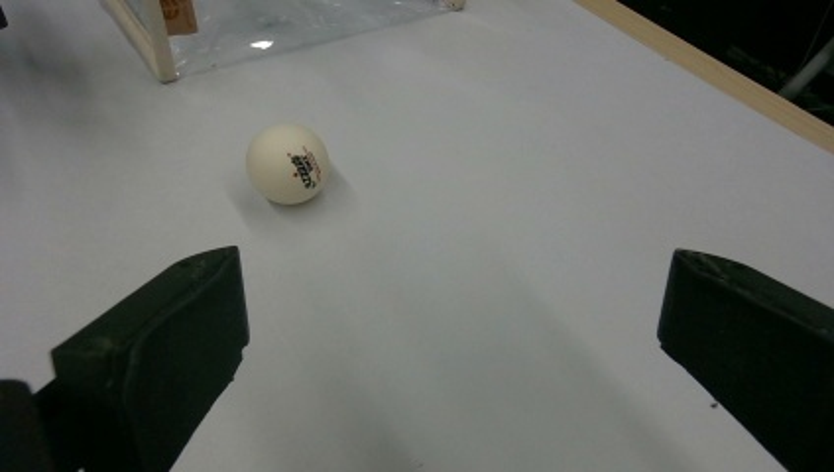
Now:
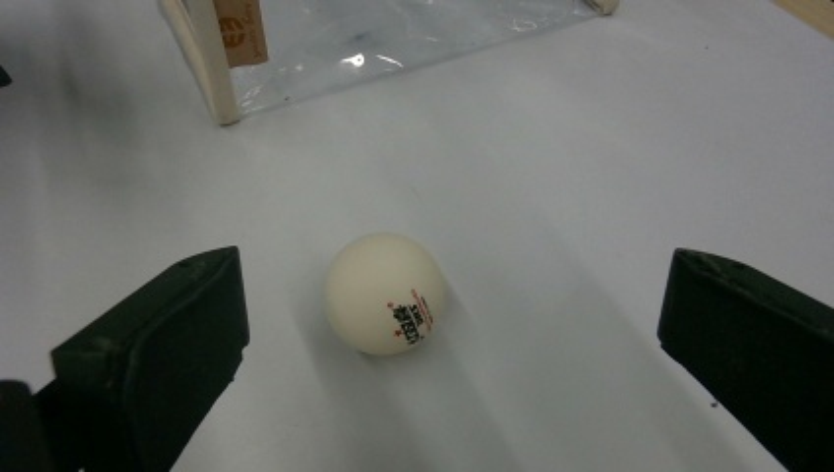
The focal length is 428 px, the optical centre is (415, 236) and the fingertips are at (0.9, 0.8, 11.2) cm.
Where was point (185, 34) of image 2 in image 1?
[127, 21]
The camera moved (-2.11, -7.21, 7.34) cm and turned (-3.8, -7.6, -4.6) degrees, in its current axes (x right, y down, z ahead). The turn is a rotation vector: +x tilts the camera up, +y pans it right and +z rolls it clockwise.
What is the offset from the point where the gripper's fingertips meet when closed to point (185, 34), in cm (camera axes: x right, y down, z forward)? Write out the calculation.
Match in image 1: (127, 21)
Lens distortion: small
Without the rotation = (127, 21) rotated by (3.8, 7.6, 4.6) degrees = (212, -18)
Disparity in y = -18 - 34 = -52 px
Pixels from centre = -18 - 236 = -254 px
Depth = (focal length · move down - pixels from centre · move ahead) / disparity = (428 · (-7.21) - (-254) · 7.34) / (-52) = (-3085.88 - (-1864.36)) / (-52) = -1221.52 / (-52) = 23.5 cm
Right of the camera = (x - centre x) · depth / focal length = (185 - 415) · 23.5 / 428 = -12.6 cm
Down from the camera = (y - centre y) · depth / focal length = (34 - 236) · 23.5 / 428 = -11.1 cm
From the fingertips = (right, down, depth) - fingertips = (-12.6, -11.1, 23.5) - (0.9, 0.8, 11.2) = (-13.5, -11.9, 12.3) cm
Between the fingers? no
